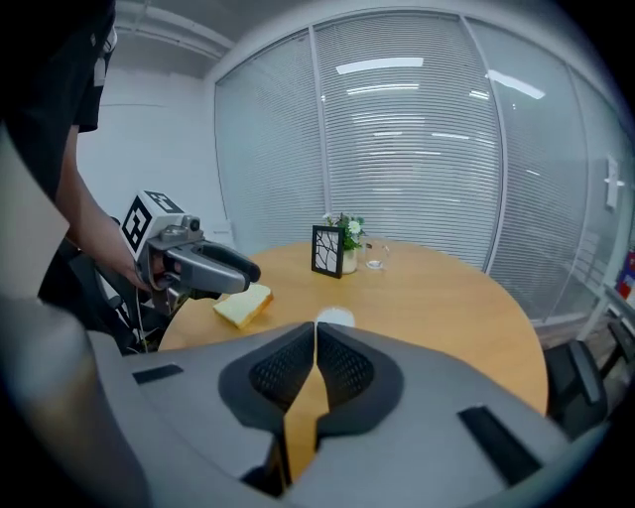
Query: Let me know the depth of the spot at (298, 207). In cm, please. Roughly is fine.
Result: I'd say 104 centimeters.
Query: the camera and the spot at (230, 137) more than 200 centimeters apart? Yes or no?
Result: no
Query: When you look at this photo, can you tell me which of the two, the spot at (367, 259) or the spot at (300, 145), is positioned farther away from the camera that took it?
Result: The more distant is the spot at (300, 145).
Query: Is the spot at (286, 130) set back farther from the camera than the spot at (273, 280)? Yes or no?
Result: yes
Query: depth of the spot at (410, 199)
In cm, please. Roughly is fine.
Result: 76 centimeters from the camera.
